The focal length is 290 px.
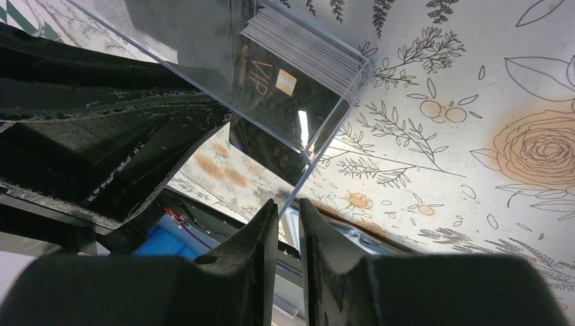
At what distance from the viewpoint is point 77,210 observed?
0.392ft

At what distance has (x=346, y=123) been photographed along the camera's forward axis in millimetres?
165

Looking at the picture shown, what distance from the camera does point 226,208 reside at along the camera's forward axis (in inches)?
15.72

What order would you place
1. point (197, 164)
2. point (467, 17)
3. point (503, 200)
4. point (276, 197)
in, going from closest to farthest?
point (467, 17)
point (503, 200)
point (276, 197)
point (197, 164)

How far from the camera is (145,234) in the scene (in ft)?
1.789

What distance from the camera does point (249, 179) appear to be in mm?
291

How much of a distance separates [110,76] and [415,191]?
0.550 feet

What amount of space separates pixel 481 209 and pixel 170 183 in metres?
0.429

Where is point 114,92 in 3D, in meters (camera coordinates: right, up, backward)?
(-0.067, 0.028, -0.111)

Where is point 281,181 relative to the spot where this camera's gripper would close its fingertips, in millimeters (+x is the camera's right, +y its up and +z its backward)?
(-7, 5, -109)

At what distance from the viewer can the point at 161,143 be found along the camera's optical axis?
0.135 metres

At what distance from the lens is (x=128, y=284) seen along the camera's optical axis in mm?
32

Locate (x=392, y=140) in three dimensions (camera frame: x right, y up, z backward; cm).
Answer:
(5.4, 1.4, -15.5)

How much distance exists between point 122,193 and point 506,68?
6.60 inches

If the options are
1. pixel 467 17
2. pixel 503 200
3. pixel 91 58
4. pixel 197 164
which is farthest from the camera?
pixel 197 164

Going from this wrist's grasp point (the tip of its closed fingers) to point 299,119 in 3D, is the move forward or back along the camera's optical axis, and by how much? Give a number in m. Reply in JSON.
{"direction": "back", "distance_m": 0.043}

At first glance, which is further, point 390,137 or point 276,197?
point 276,197

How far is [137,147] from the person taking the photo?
5.08 inches

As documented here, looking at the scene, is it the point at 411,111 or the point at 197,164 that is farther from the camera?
the point at 197,164

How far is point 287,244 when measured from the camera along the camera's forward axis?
0.387 meters

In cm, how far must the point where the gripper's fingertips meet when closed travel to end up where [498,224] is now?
11.5

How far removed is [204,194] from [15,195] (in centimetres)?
31.2

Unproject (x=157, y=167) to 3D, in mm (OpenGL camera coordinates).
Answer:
(-65, 0, -142)

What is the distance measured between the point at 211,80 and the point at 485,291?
10.2 centimetres

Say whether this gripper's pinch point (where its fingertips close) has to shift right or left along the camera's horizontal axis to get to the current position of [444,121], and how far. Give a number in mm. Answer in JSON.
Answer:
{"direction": "right", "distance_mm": 70}

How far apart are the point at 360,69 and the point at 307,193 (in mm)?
142

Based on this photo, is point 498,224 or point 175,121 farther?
point 498,224
